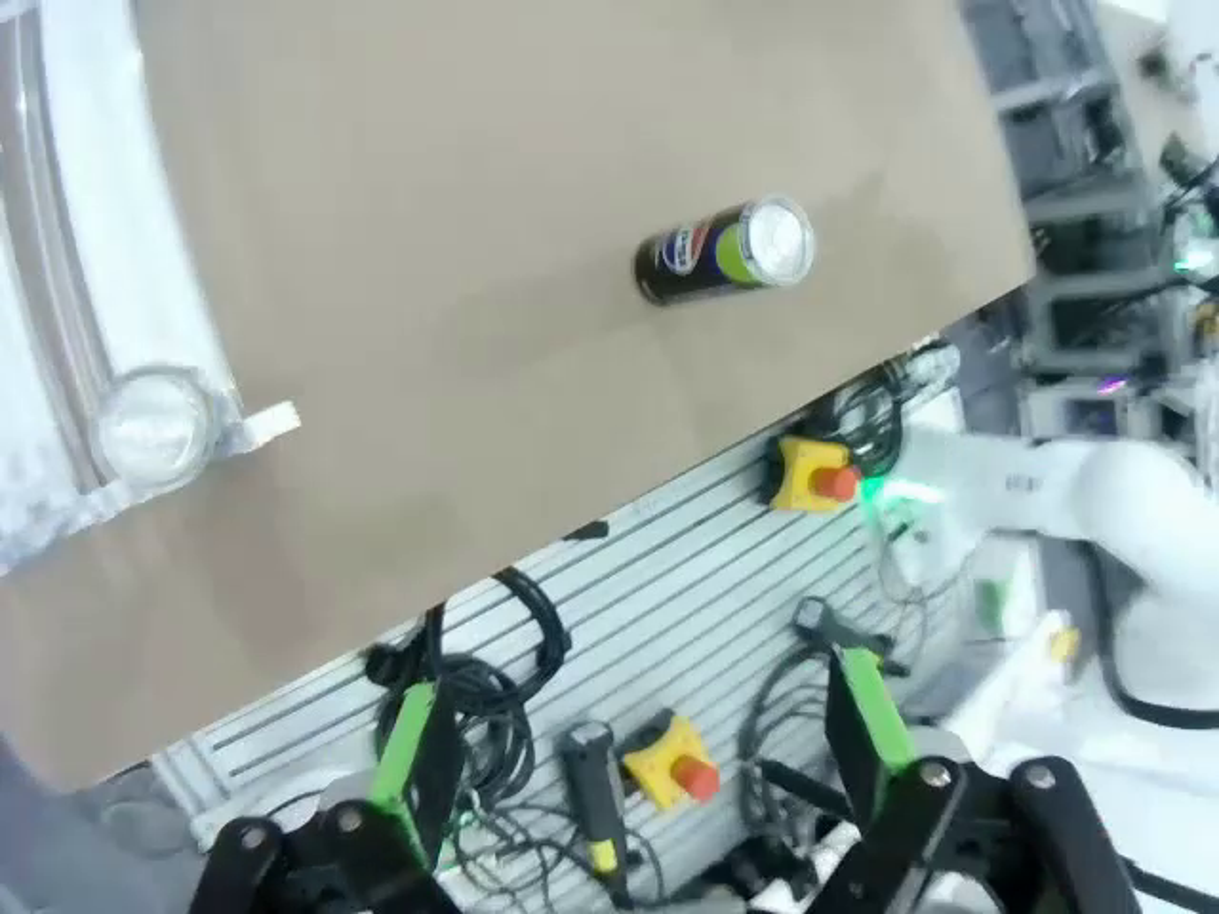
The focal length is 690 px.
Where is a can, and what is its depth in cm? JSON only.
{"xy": [755, 246], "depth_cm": 39.2}
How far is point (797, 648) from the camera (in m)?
0.821
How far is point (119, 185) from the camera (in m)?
0.323
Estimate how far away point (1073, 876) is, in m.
0.070
